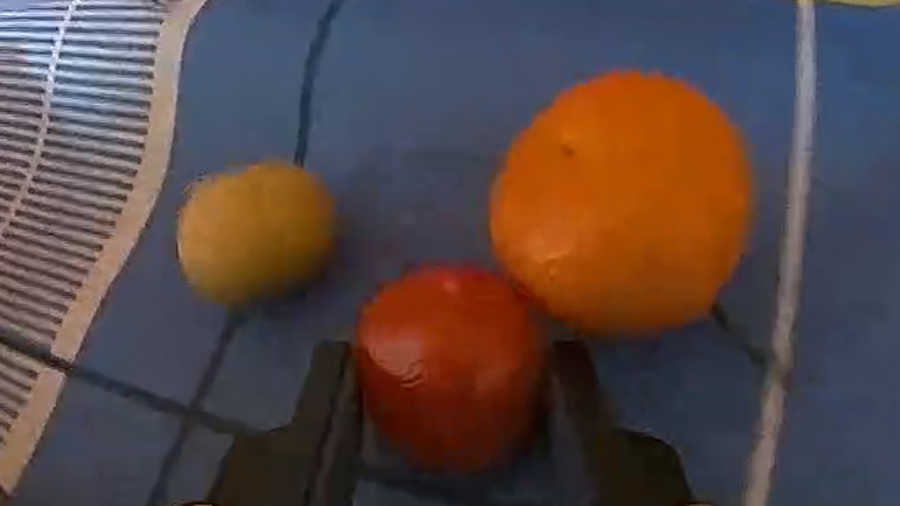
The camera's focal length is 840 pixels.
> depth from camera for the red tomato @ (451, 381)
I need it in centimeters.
~11.2 cm
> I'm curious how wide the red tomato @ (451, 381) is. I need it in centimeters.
~2.7 cm
